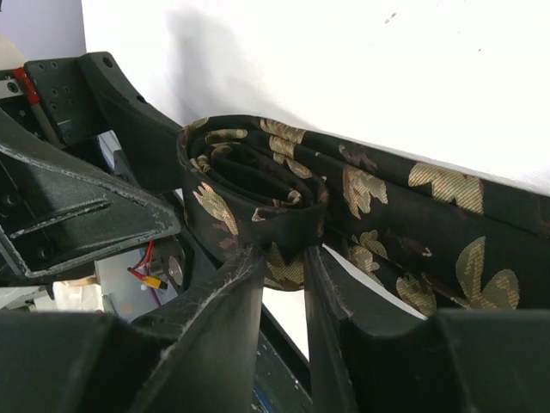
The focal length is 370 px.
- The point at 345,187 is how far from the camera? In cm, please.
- 15.3 centimeters
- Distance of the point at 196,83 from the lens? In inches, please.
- 10.6 inches
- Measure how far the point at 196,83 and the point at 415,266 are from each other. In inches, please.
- 8.1 inches
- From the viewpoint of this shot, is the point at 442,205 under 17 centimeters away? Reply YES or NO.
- YES
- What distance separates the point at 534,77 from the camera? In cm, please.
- 10.2 centimeters
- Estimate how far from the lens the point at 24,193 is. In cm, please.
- 18.3 centimeters
